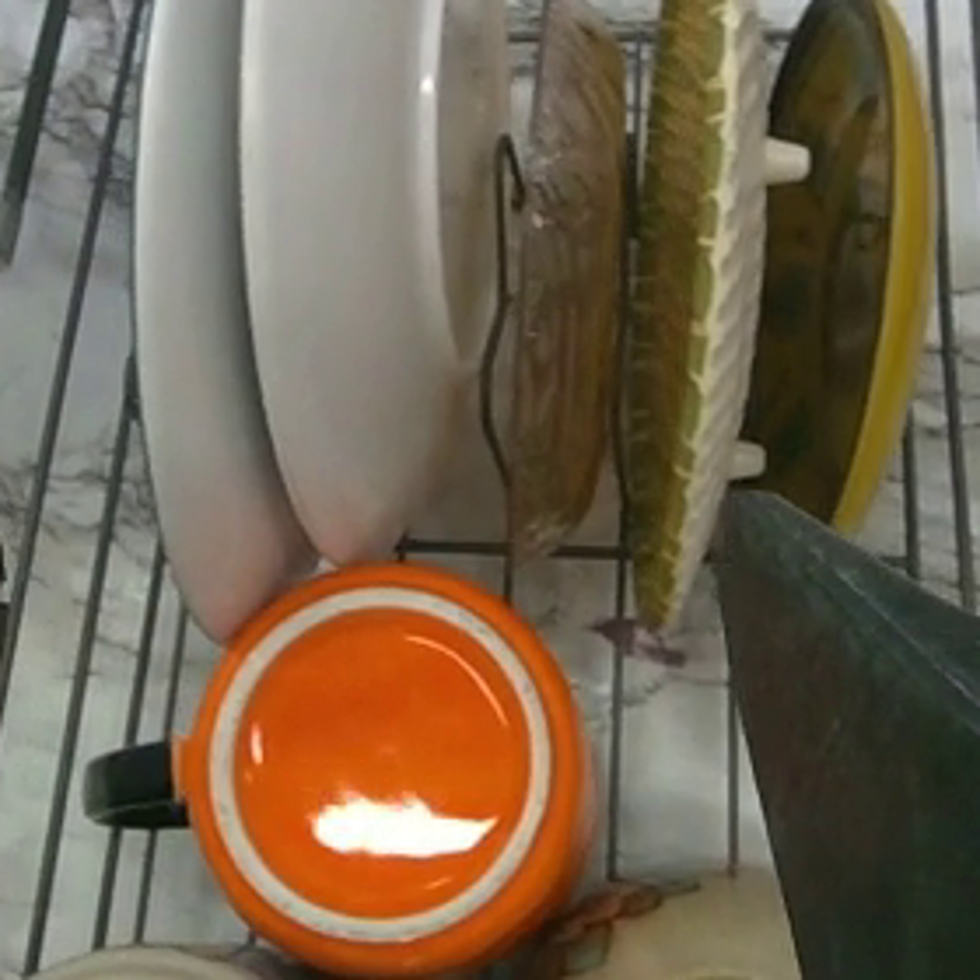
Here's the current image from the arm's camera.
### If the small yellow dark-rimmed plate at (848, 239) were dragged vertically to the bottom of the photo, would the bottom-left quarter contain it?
No

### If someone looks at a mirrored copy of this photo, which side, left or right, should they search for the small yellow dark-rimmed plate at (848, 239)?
Left

